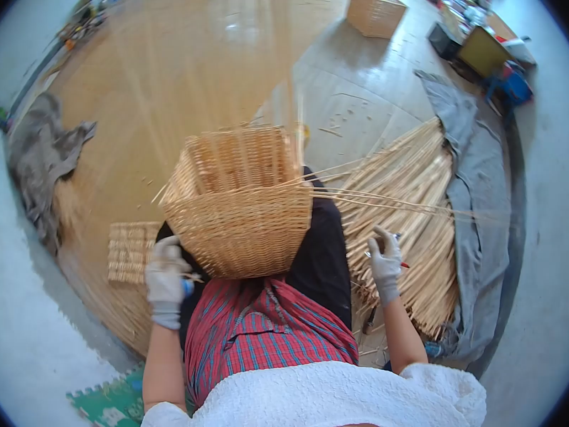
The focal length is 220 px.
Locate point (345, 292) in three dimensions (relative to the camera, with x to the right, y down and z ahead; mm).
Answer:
(148, 191, 492)

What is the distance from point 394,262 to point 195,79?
140.1 centimetres

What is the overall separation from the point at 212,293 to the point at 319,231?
0.993 ft

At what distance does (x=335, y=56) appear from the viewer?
100.6 centimetres

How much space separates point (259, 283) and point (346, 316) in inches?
12.32

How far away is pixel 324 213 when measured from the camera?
1.705 feet

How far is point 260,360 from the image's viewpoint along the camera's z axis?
34.4 centimetres

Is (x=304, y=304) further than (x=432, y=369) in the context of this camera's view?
Yes

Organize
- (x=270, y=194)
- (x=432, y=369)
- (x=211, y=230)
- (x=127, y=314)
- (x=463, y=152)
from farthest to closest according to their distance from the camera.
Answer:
(x=463, y=152) → (x=127, y=314) → (x=211, y=230) → (x=270, y=194) → (x=432, y=369)

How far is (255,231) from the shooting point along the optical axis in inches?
20.33

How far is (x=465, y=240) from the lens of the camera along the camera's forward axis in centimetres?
78.0

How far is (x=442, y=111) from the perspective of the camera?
95.7cm

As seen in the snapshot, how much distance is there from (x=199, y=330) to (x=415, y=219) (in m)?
0.892

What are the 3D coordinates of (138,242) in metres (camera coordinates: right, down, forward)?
(-0.644, 0.128, 0.808)

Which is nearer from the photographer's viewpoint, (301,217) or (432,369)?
(432,369)

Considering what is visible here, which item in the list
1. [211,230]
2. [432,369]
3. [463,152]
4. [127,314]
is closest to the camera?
[432,369]

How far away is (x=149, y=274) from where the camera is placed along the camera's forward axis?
1.064 feet

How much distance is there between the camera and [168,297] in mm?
319

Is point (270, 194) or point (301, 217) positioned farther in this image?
point (301, 217)

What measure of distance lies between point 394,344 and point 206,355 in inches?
16.84

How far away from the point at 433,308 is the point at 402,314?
1.830 feet

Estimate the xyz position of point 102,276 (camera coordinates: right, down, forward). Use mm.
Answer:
(-867, 303, 743)

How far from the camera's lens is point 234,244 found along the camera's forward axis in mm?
544
